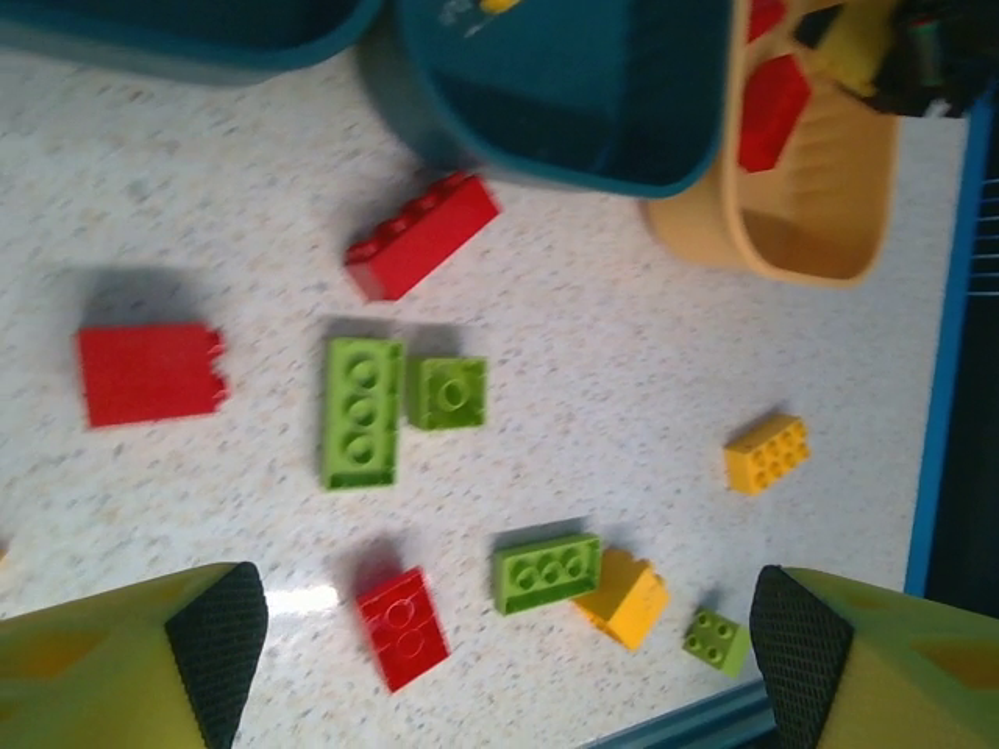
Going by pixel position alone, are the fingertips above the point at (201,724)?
Yes.
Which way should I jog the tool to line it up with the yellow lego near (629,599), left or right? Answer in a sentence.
With respect to the fingers, the yellow lego near (629,599) is located on the right.
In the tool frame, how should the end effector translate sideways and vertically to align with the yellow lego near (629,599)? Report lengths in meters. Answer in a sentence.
The sideways and vertical offset from the gripper's axis to the yellow lego near (629,599) is 0.066 m right and 0.186 m down.
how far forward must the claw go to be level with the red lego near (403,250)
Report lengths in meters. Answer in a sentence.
The gripper's remaining advance to be level with the red lego near (403,250) is 0.166 m.
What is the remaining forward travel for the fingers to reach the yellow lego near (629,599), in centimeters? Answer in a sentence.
The axial distance from the jaws to the yellow lego near (629,599) is 17.1 cm.
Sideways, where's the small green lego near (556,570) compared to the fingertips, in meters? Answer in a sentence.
To be in line with the small green lego near (556,570), the fingertips should slide 0.026 m right.
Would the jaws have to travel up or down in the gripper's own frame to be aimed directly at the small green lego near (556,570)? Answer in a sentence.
In gripper coordinates, pointing straight at the small green lego near (556,570) requires the gripper to move down.
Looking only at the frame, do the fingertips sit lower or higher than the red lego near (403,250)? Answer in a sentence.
In the frame, the fingertips appear lower than the red lego near (403,250).
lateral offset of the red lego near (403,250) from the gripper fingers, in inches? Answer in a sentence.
Measured left/right from the fingertips, the red lego near (403,250) sits 1.7 in left.
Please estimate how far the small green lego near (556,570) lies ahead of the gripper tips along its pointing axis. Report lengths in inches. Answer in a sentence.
The small green lego near (556,570) lies ahead of the gripper tips, along the gripper axis, by 6.9 in.
